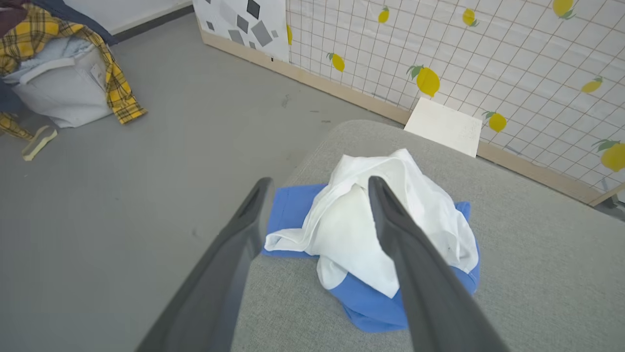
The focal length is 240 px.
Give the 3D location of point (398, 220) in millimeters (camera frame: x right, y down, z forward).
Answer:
(30, 18, 81)

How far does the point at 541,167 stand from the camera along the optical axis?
2.547 feet

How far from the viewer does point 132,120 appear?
0.896 meters

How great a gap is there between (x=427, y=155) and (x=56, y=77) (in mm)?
1085

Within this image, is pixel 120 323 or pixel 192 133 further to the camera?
pixel 192 133

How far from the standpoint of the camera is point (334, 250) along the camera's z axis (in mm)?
210

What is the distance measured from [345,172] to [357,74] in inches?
31.06

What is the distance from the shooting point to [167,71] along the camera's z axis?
43.22 inches

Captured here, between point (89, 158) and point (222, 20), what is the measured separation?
2.526ft

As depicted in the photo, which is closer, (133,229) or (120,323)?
(120,323)

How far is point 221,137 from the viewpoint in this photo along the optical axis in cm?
86.6

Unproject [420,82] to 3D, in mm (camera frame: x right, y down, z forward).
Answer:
(368, -287, 803)

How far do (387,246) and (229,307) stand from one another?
0.054m

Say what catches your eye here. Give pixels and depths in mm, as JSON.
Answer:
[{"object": "garment", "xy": [342, 225], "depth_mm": 215}, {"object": "grey cushion", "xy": [537, 274], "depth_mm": 263}]

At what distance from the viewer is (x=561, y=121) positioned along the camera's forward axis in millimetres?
661

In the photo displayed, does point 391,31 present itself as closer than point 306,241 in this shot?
No

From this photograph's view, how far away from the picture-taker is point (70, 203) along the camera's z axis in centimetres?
68.7

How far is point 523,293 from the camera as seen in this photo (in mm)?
250
